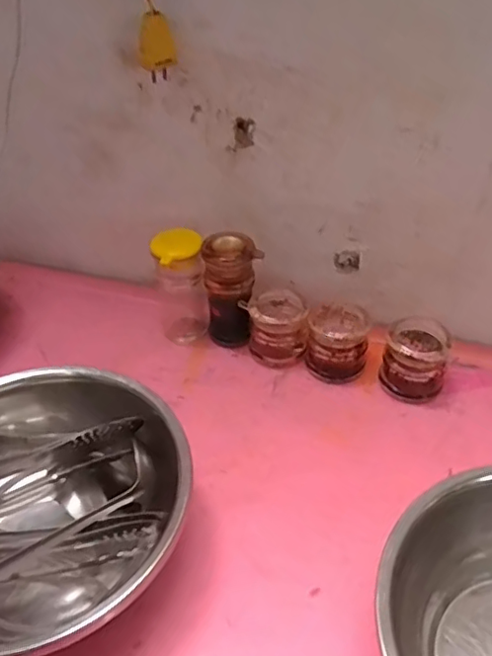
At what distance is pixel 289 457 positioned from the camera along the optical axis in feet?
1.962

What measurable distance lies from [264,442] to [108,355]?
0.228 metres

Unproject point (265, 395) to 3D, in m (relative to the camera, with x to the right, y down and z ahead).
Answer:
(0.022, 0.077, 0.659)

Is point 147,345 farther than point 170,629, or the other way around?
point 147,345

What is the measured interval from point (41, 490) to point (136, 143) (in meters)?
0.428

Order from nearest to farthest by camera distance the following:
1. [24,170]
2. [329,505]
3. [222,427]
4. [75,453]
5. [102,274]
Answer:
[75,453] < [329,505] < [222,427] < [24,170] < [102,274]

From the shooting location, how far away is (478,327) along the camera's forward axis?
2.346 ft

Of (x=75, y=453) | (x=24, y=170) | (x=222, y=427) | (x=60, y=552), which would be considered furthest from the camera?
(x=24, y=170)

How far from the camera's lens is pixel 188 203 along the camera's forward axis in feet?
2.430

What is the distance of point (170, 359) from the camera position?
0.704 meters

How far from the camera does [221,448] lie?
0.600 metres

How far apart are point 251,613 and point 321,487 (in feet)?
0.453

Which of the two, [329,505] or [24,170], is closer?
[329,505]

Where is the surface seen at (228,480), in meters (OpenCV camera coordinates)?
(-0.017, 0.150, 0.570)

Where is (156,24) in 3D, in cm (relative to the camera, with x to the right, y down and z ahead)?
(-8.3, -28.2, 54.6)

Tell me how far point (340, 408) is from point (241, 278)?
0.602 feet

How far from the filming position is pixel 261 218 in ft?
2.323

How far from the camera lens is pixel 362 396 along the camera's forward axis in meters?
0.661

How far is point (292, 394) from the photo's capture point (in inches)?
26.10

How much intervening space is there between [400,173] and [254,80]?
0.178 meters

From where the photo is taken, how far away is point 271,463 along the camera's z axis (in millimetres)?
591

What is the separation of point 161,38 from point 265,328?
317 millimetres

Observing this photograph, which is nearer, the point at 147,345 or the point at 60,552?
the point at 60,552
